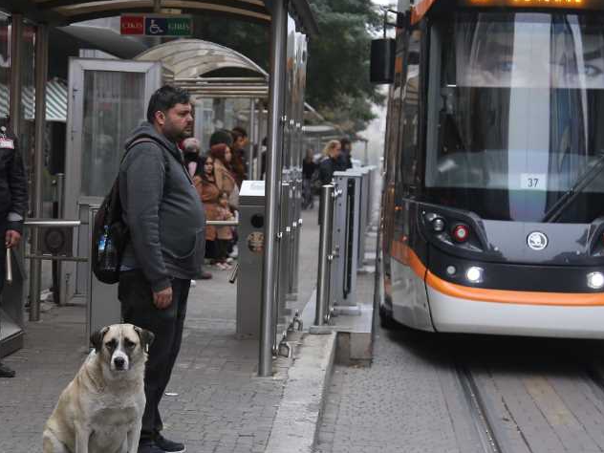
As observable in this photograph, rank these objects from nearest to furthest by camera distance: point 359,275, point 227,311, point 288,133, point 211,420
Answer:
point 211,420
point 288,133
point 227,311
point 359,275

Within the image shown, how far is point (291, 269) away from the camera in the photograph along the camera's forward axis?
10954mm

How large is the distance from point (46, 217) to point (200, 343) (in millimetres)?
2678

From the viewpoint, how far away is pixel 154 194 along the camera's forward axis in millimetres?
5667

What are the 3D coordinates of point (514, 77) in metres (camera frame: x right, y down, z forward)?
(1.63, -1.14, 9.63)

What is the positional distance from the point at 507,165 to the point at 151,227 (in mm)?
4520

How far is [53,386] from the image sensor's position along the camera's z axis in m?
7.58

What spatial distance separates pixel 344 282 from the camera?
11182mm

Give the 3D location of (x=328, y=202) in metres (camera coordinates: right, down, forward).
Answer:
(0.21, -0.19, 9.78)

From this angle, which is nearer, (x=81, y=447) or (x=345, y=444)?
(x=81, y=447)

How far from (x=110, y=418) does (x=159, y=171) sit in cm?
116

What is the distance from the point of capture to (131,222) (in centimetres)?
568

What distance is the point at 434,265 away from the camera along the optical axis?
31.2ft

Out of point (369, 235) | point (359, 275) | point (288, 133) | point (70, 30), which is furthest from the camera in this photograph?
point (369, 235)

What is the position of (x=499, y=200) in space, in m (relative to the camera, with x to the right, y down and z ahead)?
(1.50, -0.20, 9.51)

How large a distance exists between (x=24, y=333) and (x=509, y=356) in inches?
163

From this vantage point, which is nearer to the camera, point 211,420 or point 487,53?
point 211,420

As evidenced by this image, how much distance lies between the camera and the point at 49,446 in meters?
5.32

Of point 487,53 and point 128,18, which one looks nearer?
point 487,53

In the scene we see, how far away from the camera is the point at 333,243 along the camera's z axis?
10.3m

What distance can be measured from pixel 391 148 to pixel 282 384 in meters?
4.61

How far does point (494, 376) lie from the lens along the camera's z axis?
970cm

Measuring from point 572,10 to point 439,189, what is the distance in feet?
5.62
